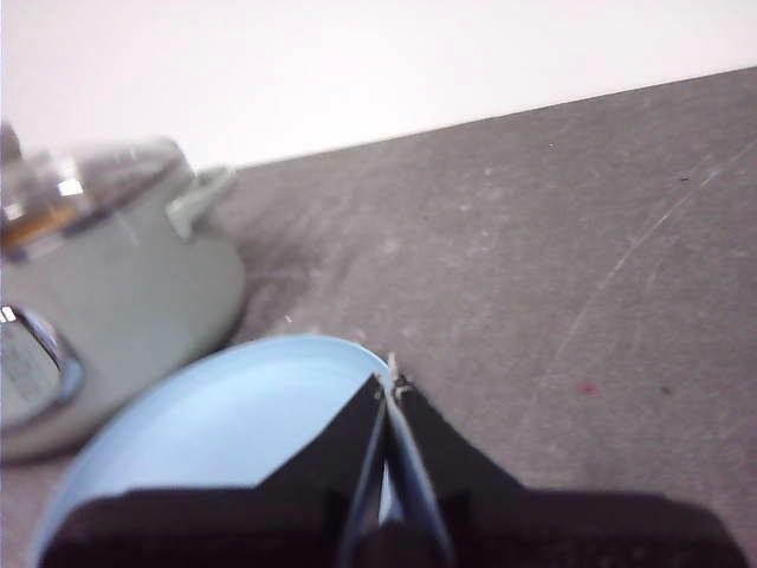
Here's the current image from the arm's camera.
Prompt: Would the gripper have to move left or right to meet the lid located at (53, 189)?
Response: Left.

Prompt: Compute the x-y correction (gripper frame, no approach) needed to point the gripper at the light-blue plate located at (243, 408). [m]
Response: Left 0.092 metres and down 0.127 metres.

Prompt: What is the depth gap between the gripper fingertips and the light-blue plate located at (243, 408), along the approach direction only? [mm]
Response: ~174 millimetres.

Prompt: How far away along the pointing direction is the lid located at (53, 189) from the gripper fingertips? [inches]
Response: ~12.2 inches.

